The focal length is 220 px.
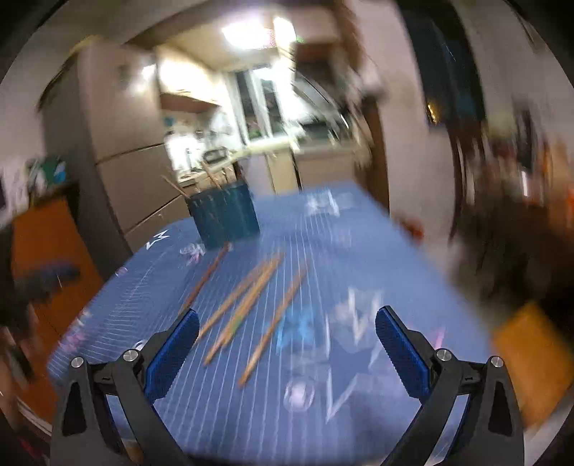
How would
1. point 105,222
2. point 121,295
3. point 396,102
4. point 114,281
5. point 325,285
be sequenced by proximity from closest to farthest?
point 325,285, point 121,295, point 114,281, point 105,222, point 396,102

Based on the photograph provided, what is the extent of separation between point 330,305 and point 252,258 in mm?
209

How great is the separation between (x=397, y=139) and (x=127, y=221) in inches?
61.37

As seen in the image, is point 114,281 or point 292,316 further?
point 114,281

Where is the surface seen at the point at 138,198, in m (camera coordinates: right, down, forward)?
(-0.712, -0.224, 0.877)

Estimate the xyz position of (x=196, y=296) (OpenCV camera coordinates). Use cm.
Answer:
(-15.9, 9.3, 36.0)

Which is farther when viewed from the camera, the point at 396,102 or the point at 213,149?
the point at 213,149

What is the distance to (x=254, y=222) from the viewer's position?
0.519m

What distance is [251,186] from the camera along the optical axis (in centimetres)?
304.8

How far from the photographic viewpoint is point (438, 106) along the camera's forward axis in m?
1.048

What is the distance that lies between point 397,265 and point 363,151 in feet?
3.950

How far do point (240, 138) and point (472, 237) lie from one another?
331.2 centimetres

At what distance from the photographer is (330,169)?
1534mm

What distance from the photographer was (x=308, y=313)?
0.280 m

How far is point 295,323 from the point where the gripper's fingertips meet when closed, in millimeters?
154

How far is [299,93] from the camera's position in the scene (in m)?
2.703

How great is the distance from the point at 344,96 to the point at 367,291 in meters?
1.996

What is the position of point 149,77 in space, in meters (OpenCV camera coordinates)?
(-0.826, -1.003, 0.843)

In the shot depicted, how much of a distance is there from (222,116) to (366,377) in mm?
3630

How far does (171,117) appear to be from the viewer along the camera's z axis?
6.855 ft

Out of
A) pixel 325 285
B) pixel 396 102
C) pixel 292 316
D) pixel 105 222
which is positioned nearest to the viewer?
pixel 292 316

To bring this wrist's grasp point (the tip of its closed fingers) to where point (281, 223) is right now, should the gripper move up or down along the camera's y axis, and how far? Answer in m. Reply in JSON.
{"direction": "up", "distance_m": 0.090}

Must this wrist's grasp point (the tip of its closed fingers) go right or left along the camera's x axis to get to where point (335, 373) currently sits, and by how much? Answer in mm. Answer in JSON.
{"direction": "right", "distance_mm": 49}

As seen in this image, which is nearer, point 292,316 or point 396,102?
point 292,316

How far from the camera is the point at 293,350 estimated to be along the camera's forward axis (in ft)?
0.760

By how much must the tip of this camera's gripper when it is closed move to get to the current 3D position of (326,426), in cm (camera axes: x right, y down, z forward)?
(3.5, 12.5, 1.4)

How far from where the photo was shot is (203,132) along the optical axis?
294.0 cm
